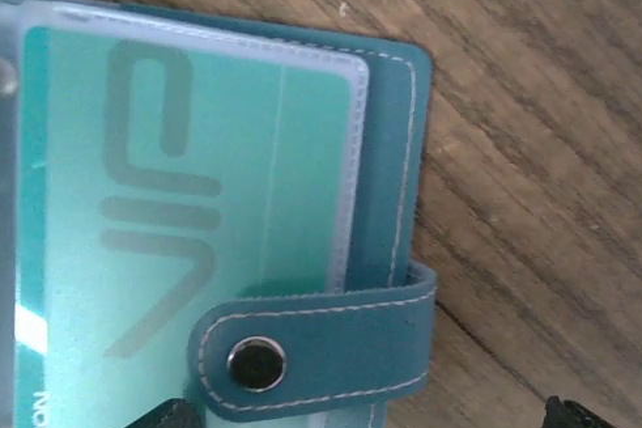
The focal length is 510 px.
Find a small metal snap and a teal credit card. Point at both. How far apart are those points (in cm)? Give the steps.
Small metal snap: at (256, 357), depth ≈ 8.6 cm
Teal credit card: at (190, 174), depth ≈ 8.8 cm
Gap in the image plane ≈ 3.3 cm
Depth gap = 8.8 - 8.6 = 0.2 cm
Distance = √(gap in the image plane² + depth gap²) = √(3.3² + 0.2²) = 3.3 cm
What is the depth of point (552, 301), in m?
0.114
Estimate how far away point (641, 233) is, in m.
0.112
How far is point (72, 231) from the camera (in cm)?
8.8
